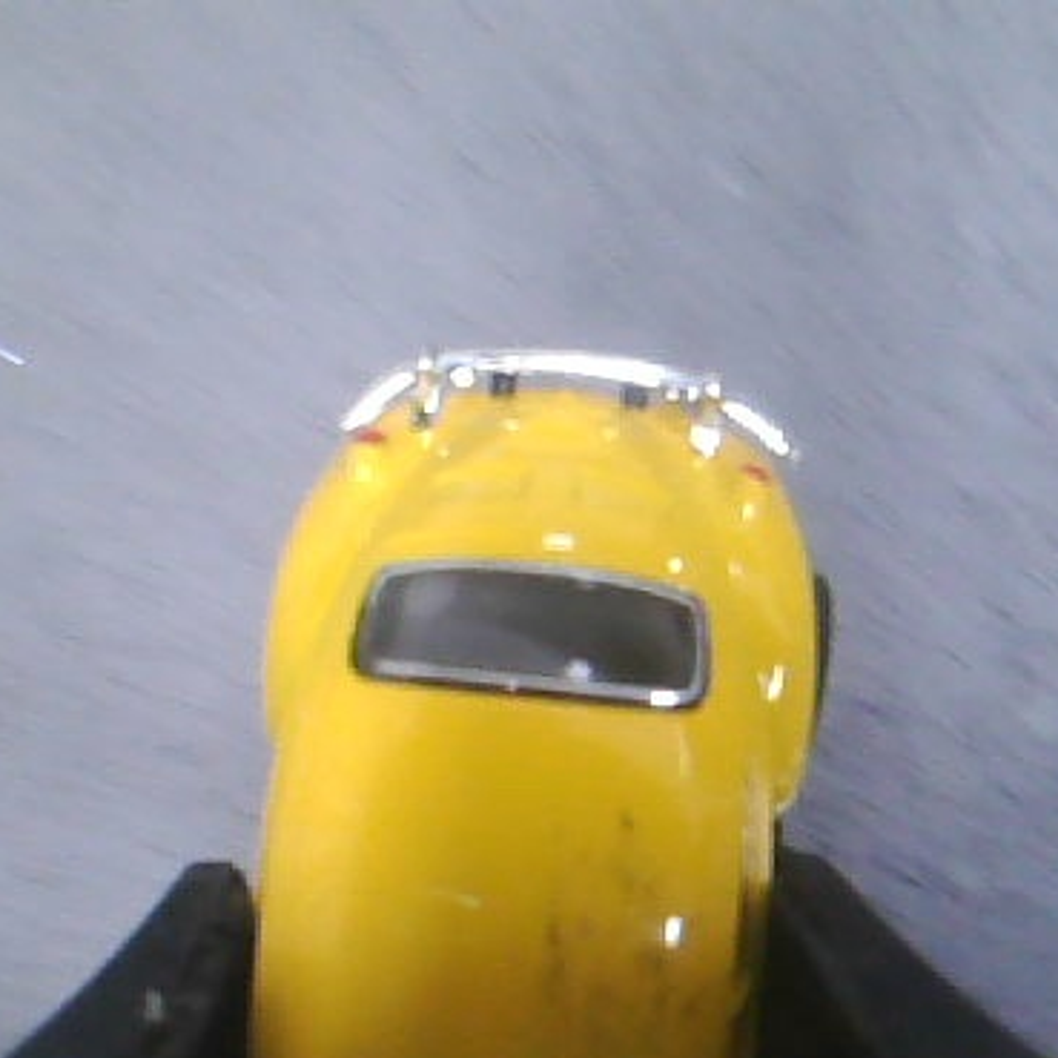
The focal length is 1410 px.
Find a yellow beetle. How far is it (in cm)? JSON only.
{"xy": [549, 632], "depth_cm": 10.0}
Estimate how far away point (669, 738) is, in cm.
9.7
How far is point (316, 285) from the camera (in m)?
0.307
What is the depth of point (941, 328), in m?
0.259
